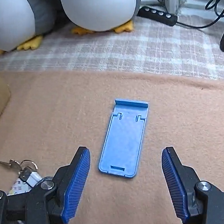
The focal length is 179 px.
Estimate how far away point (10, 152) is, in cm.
18.2
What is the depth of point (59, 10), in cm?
28.8
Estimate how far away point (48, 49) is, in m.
0.272
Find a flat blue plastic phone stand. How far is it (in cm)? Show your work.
Position in the image: (124, 138)
Edge pixels: (106, 133), (142, 141)
Size in pixels = sqrt((142 - 106)^2 + (141 - 133)^2) = 37 px
Physical size ≈ 3.7 cm
Distance from the camera = focal length * physical size / size in pixels = 179 * 3.7 / 37 = 17.9 cm
